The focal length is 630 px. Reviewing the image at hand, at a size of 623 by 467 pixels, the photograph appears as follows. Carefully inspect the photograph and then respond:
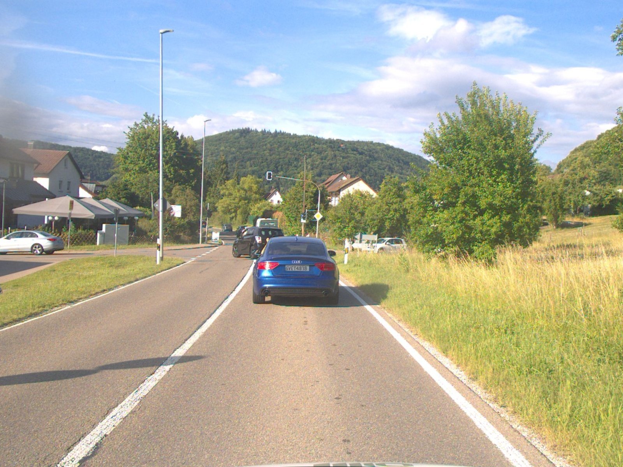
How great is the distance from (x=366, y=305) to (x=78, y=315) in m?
5.64

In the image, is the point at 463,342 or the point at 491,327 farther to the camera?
the point at 491,327

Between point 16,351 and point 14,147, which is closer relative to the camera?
point 16,351

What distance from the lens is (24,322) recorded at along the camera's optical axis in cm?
1045

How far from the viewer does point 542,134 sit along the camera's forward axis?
2287cm

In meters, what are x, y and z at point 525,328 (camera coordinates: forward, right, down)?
(8.72, 2.99, 1.27)

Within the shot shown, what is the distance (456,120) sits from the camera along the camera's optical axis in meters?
24.3

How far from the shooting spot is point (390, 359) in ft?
24.9

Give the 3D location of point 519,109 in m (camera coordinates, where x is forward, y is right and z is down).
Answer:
(23.79, 7.95, -4.53)

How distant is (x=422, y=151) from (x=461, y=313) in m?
14.2

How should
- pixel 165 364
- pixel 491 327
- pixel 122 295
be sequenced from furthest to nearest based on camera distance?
pixel 122 295 → pixel 491 327 → pixel 165 364

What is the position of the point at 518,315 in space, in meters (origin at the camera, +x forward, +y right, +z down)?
(10.69, 3.55, 1.33)

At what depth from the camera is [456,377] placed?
22.3 feet

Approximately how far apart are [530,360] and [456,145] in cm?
1767

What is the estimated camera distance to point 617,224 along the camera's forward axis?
2105 cm

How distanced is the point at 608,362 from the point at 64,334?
7.23 meters

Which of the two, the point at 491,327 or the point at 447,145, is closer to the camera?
the point at 491,327

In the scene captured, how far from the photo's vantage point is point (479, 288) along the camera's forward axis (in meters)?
14.0

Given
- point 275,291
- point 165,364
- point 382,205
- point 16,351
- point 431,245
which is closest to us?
point 165,364

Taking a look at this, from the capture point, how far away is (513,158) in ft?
72.7

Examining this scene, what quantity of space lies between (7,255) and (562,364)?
128ft

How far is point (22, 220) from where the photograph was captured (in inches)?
2334

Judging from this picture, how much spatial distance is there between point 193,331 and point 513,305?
5640mm
